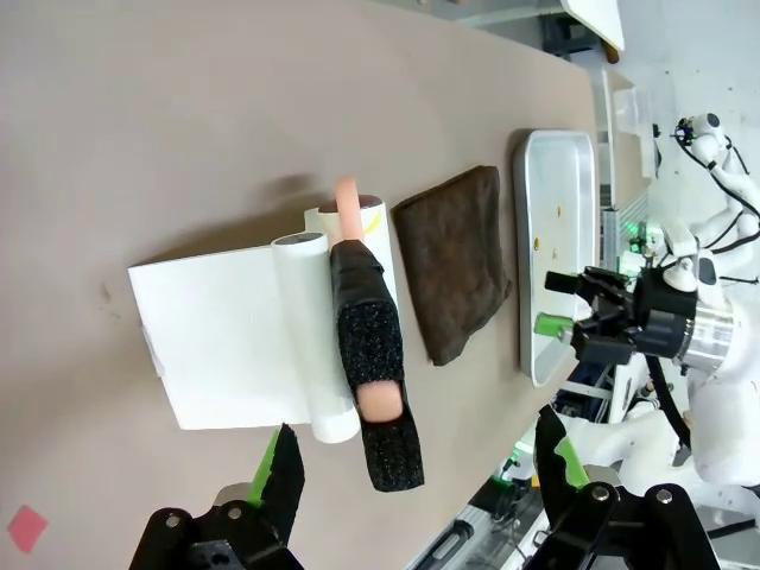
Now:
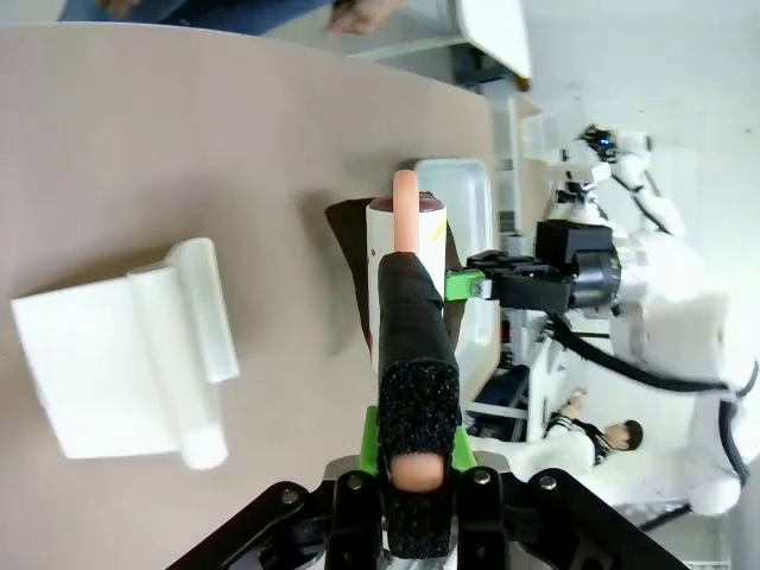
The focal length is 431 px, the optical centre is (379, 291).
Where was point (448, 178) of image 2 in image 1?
[557, 150]
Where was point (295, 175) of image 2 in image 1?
[416, 143]
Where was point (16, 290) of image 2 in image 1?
[134, 258]
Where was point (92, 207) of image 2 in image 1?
[216, 171]
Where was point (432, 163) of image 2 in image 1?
[543, 134]
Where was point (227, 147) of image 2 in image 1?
[351, 113]
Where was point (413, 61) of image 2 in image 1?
[509, 29]
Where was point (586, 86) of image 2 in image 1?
[675, 59]
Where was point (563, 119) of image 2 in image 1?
[654, 93]
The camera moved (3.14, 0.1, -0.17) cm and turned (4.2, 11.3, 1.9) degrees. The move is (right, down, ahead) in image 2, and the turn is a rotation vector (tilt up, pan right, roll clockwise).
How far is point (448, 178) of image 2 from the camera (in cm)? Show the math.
Match in image 1: (557, 150)
Lens distortion: too large to triangulate
Estimated depth ≈ 66.3 cm
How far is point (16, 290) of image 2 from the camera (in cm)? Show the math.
Match in image 1: (134, 258)
Lens distortion: too large to triangulate
Estimated depth ≈ 17.9 cm
